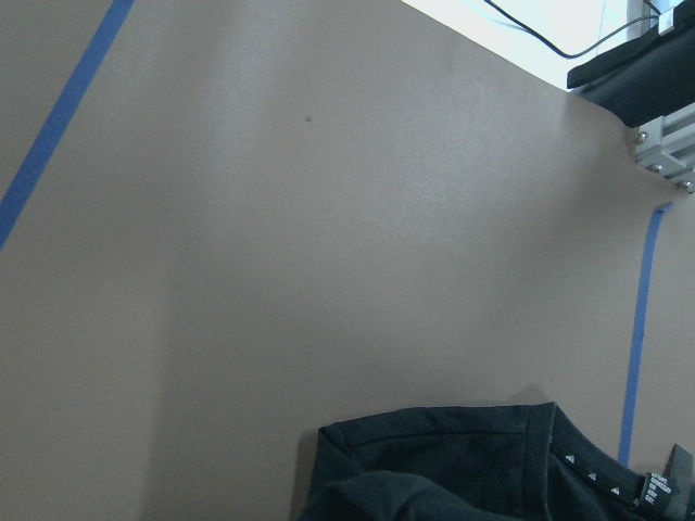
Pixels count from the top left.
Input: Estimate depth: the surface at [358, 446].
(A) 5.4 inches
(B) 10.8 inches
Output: (B) 10.8 inches
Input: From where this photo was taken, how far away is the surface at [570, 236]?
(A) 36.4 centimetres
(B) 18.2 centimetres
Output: (A) 36.4 centimetres
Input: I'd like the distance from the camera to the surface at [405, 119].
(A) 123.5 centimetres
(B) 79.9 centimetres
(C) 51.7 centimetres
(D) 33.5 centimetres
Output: (D) 33.5 centimetres
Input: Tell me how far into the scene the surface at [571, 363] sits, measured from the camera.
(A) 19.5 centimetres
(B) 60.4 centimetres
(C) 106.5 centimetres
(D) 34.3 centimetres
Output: (D) 34.3 centimetres
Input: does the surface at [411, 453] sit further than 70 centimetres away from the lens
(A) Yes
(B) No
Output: (B) No
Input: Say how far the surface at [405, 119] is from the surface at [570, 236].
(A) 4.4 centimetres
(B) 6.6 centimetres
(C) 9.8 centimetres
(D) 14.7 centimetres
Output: (D) 14.7 centimetres
